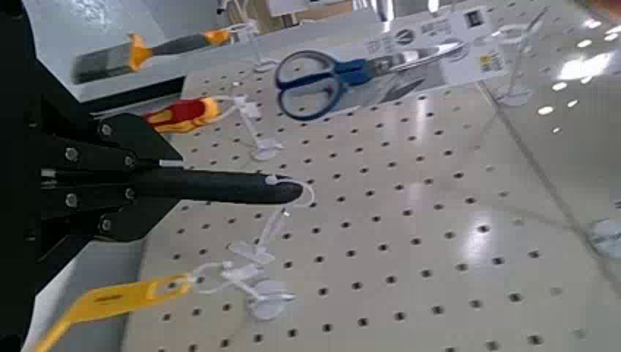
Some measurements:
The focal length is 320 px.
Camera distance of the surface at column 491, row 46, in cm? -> 27.8 centimetres
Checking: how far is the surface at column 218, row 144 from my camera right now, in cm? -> 40.3 centimetres
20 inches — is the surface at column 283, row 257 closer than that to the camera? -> Yep
